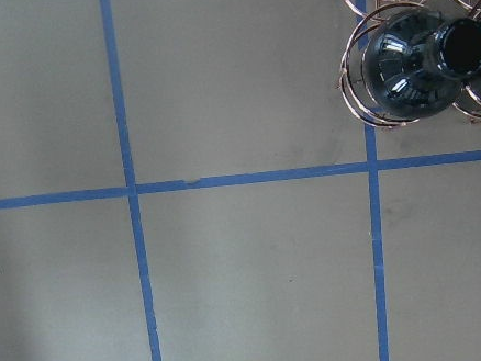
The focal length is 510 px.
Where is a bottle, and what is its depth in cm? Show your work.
Pixel: (420, 56)
Endpoints: (381, 25), (460, 89)
Span in the image = sqrt((460 - 381)^2 + (89 - 25)^2) = 102 px
Actual span ≈ 6.7 cm
Distance = focal length * actual span / span in the image = 510 * 6.7 / 102 = 33.5 cm
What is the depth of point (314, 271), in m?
0.53
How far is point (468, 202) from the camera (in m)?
0.52
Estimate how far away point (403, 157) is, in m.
0.51
